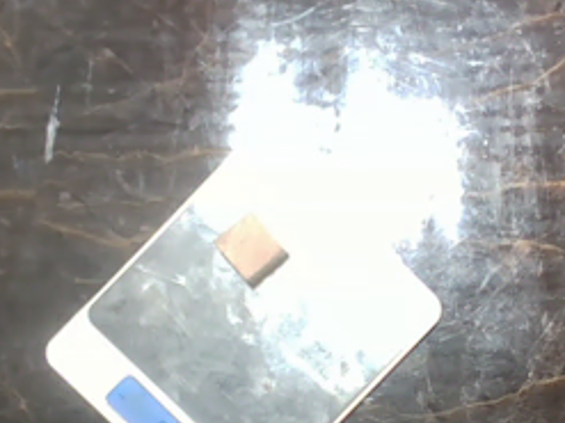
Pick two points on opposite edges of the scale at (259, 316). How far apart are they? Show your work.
Actual size ≈ 10.4 cm
Edges: (156, 235), (343, 417)
Size in pixels = √((343 − 156)² + (417 − 235)²) = 261 px
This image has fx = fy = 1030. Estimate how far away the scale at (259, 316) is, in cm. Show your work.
Depth = focal length × actual size / size in pixels = 1030 × 10.4 / 261 = 41.0 cm
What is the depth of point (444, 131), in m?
0.42
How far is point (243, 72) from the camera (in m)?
0.42
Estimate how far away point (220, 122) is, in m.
0.42
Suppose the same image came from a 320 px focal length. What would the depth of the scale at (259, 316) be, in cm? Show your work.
Depth = focal length × actual size / size in pixels = 320 × 10.4 / 261 = 12.8 cm
